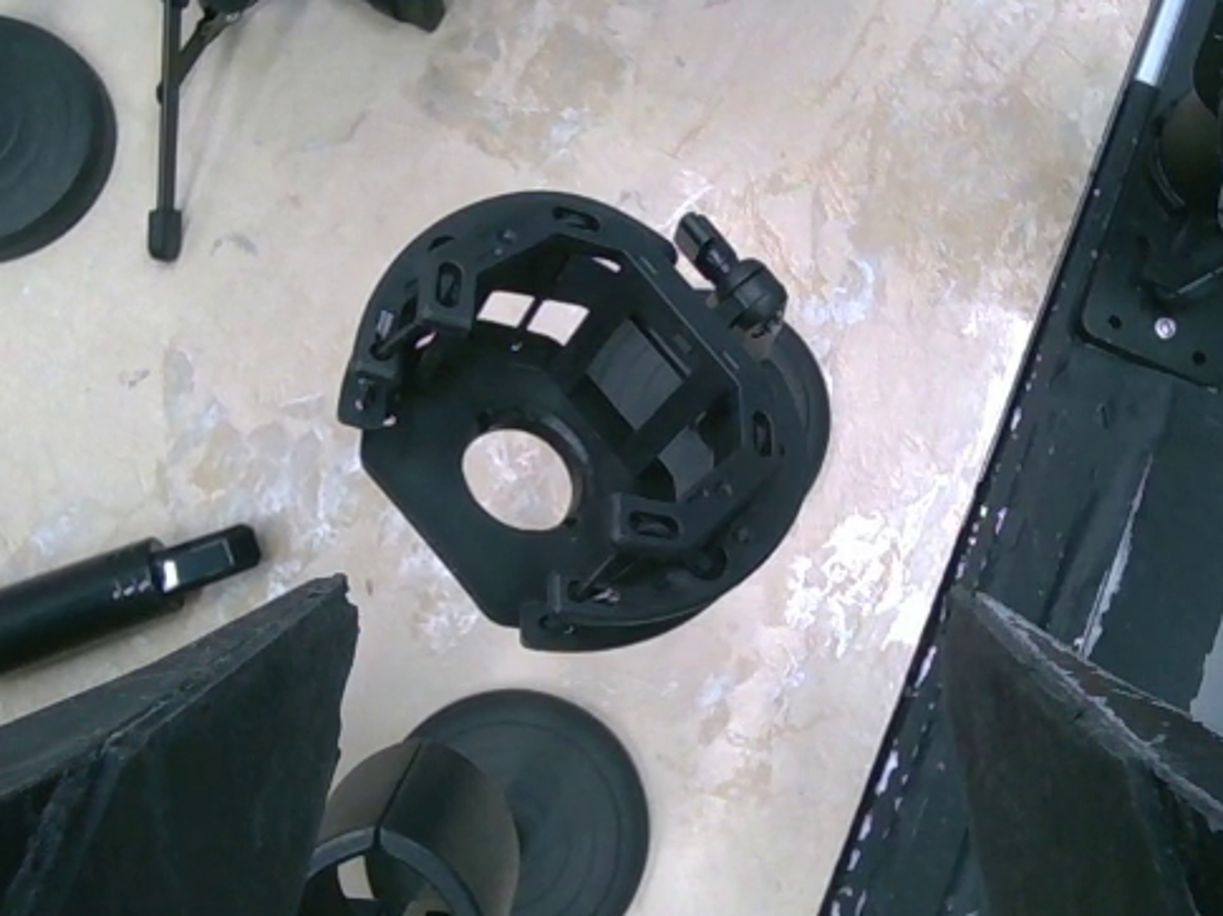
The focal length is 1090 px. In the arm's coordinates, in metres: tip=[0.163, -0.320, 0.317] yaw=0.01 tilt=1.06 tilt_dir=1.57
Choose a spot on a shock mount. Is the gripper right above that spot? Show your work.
Shock mount: at (581, 422)
Where the gripper would land: (651, 632)
Error right in the image ≈ -0.018 m
Error up in the image ≈ 0.053 m
Image right, in the arm's axes = (cos(yaw), sin(yaw)) = (cos(0.01), sin(0.01)) = (1.000, 0.010)
Image up, in the arm's axes = (-sin(yaw), cos(yaw)) = (-0.010, 1.000)
Move = error right * image right + error up * image up = -0.018 * (1.000, 0.010) + 0.053 * (-0.010, 1.000) = (-0.019, 0.053) m
Goal = tip + move = (0.163, -0.320) + (-0.019, 0.053) = (0.144, -0.267) m
Distance to move = sqrt((-0.019)^2 + 0.053^2) = 0.056 m
Lined up (within 0.02 m)? 0.056 >= 0.02, so no
